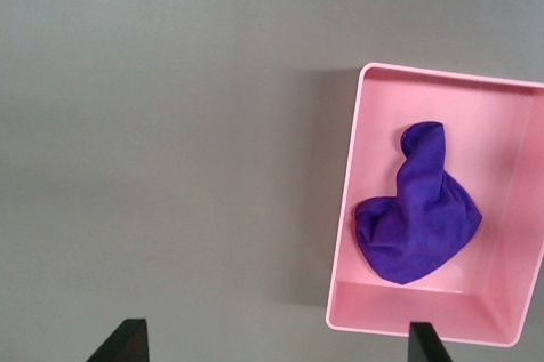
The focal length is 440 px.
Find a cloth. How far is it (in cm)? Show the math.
Position in the image: (418, 226)
Endpoints: (354, 228), (459, 184)
Apparent span = sqrt((459 - 354)^2 + (228 - 184)^2) = 114 px
Actual span: about 15.1 cm
Depth = focal length * actual span / apparent span = 440 * 15.1 / 114 = 58.3 cm
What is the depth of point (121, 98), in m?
0.569
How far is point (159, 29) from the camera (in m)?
0.544
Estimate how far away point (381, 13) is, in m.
0.536
